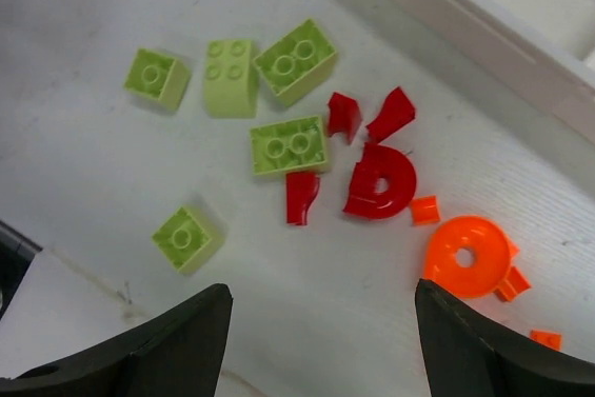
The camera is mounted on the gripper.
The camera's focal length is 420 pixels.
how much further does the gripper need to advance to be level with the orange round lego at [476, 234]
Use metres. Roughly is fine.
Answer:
0.07 metres
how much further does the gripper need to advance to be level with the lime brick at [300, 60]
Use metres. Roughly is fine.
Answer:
0.17 metres
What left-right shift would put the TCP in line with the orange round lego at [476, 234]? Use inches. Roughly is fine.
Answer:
right 3 inches
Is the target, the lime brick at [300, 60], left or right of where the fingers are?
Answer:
left
